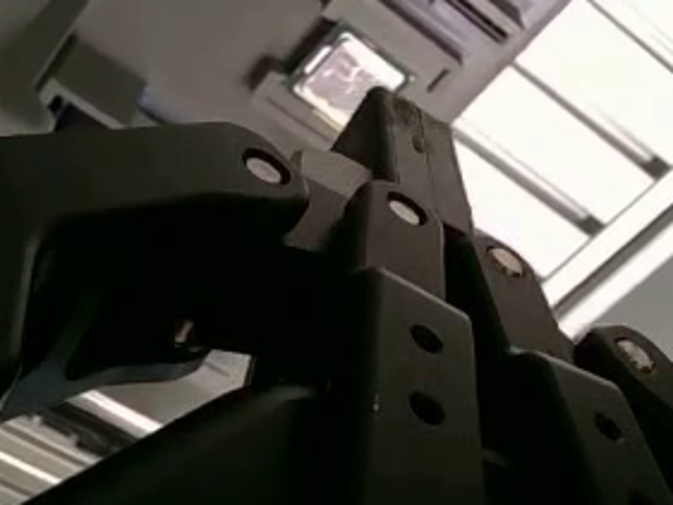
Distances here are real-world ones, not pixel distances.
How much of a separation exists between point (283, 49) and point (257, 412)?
0.963 ft

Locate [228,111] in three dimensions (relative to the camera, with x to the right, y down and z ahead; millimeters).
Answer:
(-43, -57, 380)

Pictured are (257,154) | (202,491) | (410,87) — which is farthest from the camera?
(410,87)

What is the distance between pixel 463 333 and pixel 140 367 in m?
0.038

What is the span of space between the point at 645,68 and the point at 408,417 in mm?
329

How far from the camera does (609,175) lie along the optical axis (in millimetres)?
405

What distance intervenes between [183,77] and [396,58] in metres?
0.085

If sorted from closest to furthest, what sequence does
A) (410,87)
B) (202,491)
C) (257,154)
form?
(202,491)
(257,154)
(410,87)

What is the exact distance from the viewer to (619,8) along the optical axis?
0.360 meters

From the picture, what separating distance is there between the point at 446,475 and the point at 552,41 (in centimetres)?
31.8

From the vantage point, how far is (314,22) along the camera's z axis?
14.02 inches

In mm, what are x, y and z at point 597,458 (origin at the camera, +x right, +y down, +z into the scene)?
(23, 18, 86)

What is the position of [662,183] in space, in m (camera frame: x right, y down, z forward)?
(0.142, -0.030, 0.407)

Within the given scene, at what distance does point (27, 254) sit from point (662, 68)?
0.339 meters

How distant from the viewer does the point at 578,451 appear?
8.6 cm

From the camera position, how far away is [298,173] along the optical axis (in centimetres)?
11.9

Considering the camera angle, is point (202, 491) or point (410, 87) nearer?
point (202, 491)

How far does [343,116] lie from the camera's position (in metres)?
0.370

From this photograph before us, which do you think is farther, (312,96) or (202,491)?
(312,96)

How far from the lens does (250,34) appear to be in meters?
0.360

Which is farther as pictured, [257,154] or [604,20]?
[604,20]

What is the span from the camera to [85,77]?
34.7 cm

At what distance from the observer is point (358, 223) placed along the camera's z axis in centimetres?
11.5
